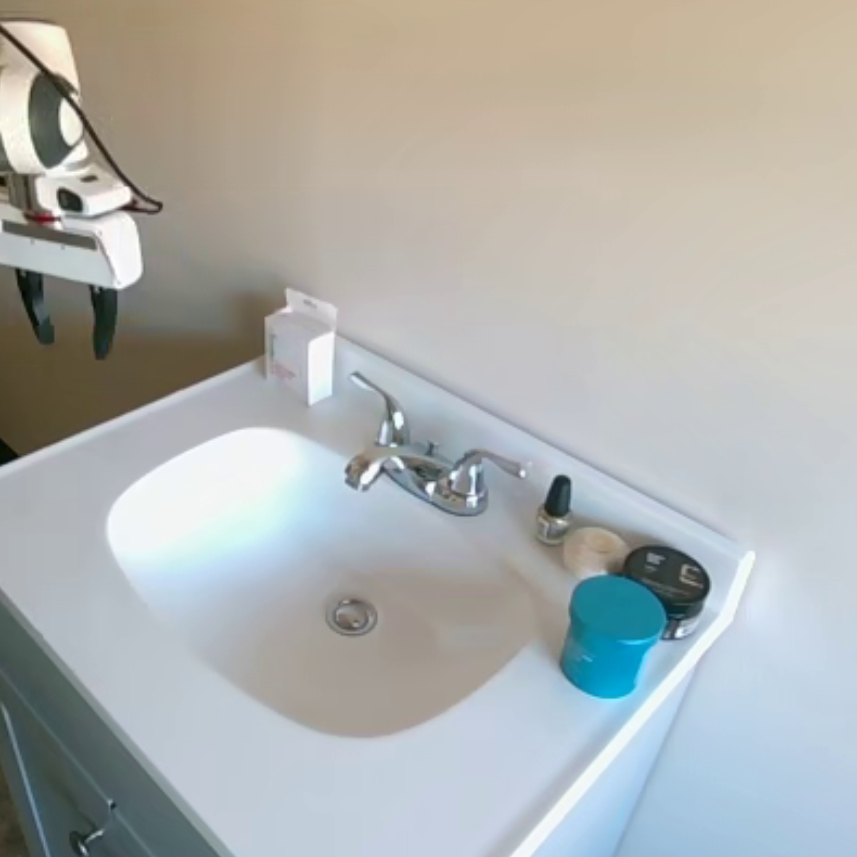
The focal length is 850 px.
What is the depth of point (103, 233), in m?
0.858
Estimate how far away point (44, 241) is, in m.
0.915
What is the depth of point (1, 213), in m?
0.931
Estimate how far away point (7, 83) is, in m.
0.740
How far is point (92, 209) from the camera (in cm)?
84.6
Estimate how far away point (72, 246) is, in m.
0.896
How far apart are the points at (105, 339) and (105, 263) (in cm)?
10.5
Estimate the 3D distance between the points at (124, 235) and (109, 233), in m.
0.020
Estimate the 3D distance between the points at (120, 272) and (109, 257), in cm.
1.9
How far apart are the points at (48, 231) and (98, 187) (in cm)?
8.4
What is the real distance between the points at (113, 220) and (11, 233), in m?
0.144
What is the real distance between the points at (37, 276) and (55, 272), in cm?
5.2
